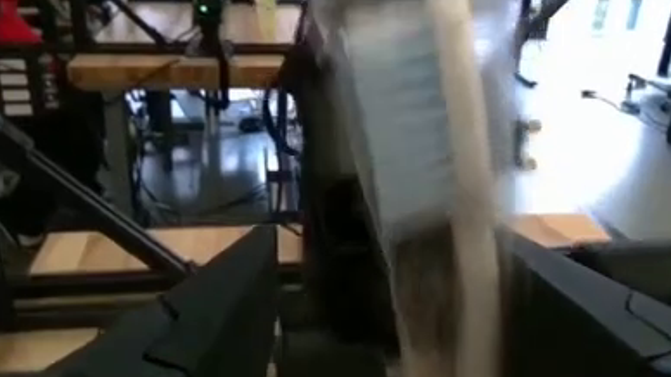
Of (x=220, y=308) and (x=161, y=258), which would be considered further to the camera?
(x=161, y=258)

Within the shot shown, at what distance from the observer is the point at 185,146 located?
8.932 ft

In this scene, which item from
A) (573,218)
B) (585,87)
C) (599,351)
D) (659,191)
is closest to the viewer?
(599,351)

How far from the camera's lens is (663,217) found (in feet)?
8.311

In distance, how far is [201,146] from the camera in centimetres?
272.6

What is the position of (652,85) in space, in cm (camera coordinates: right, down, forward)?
(221.1, -71.9, 388.4)

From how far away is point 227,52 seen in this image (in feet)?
5.113

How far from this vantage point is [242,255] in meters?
0.092

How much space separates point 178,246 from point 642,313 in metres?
0.689

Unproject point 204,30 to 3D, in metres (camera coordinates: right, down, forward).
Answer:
(-0.376, -0.456, 1.596)

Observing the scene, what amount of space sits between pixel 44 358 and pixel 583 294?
0.588 m

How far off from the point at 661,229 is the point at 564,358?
2755 millimetres

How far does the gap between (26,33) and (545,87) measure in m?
3.333

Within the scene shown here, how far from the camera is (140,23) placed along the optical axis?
1.599m

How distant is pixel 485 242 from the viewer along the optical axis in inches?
3.53

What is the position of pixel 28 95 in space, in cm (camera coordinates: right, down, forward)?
(-84.6, -25.6, 152.9)

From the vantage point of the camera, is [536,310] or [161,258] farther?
[161,258]

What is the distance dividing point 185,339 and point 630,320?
5.2 centimetres

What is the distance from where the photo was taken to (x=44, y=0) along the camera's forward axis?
1599mm

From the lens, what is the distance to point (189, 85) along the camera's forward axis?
1504mm

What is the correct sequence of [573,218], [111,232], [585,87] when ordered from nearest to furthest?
[111,232]
[573,218]
[585,87]

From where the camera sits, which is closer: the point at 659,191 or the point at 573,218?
the point at 573,218

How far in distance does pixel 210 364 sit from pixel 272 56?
163.0cm
